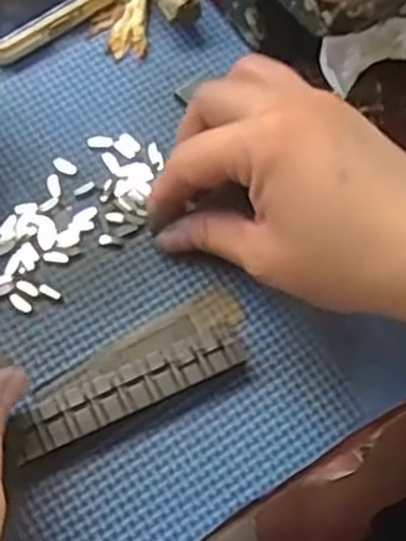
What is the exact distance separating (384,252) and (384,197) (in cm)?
1.9

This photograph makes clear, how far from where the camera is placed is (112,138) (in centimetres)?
37.2

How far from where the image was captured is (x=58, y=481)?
308mm

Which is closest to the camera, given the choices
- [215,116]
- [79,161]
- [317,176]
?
[317,176]

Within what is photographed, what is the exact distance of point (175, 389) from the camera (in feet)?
1.044

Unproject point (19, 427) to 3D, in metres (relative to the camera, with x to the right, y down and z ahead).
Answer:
(-0.071, 0.061, 0.311)

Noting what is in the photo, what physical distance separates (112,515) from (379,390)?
0.119 meters

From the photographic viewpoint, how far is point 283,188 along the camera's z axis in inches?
11.38

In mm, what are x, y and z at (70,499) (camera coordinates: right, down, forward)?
(-50, 87, 306)

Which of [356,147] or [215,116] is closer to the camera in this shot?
[356,147]

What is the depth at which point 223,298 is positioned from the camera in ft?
1.134

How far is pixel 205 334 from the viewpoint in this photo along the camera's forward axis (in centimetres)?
32.8

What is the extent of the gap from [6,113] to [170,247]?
0.104 meters

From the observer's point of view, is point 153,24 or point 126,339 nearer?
point 126,339

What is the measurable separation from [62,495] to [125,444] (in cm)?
3.1

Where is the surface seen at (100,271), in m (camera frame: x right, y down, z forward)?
(-0.044, 0.000, 0.348)

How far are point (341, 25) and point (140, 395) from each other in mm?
169

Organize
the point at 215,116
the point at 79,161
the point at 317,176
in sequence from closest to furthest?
the point at 317,176 → the point at 215,116 → the point at 79,161

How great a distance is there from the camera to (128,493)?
1.016ft

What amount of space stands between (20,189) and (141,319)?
80 mm

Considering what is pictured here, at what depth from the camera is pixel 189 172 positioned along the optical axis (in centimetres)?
31.3

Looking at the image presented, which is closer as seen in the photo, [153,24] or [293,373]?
[293,373]

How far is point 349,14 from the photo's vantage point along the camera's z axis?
33.6 centimetres
